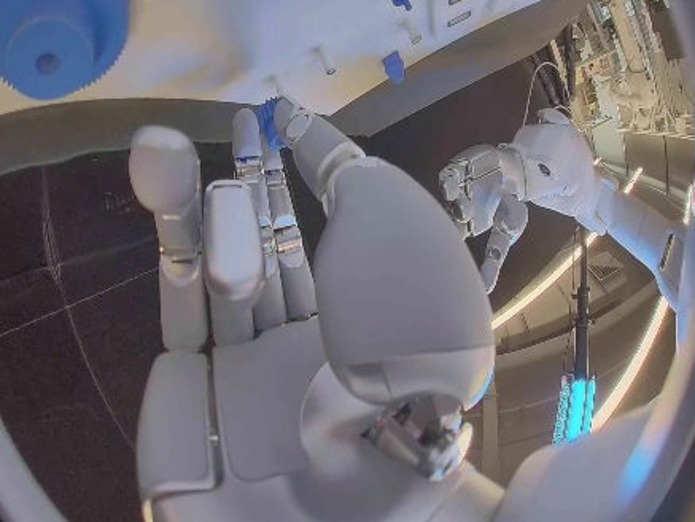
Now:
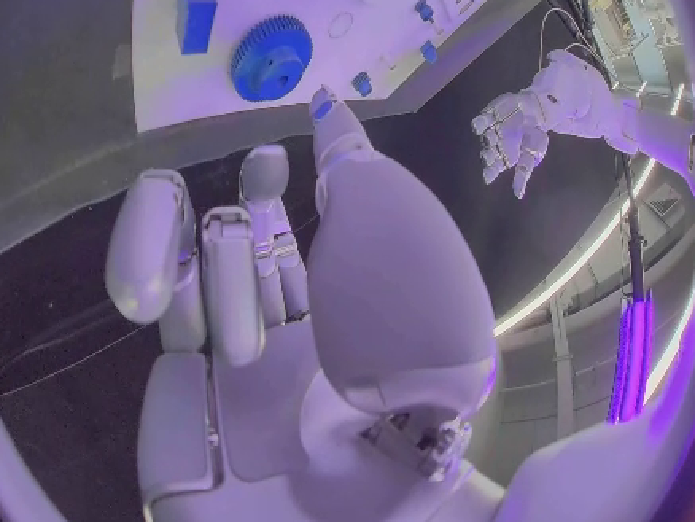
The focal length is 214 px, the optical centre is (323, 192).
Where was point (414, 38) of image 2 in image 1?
[375, 40]
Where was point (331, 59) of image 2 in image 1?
[210, 31]
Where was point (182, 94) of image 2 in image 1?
out of view
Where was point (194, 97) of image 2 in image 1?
out of view
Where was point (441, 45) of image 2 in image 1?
[412, 65]
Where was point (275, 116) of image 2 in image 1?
[134, 114]
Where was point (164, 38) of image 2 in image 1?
out of view
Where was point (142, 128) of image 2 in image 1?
out of view
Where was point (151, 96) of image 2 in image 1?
out of view
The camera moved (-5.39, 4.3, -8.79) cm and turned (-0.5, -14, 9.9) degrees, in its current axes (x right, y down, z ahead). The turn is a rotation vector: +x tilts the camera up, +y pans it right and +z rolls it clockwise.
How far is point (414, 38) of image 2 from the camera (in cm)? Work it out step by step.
Match in image 1: (375, 40)
Lens distortion: too large to triangulate
Depth by eye ≈ 23.9 cm
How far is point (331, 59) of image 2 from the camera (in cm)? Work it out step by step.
Match in image 1: (210, 31)
Lens distortion: too large to triangulate
Depth by eye ≈ 19.1 cm
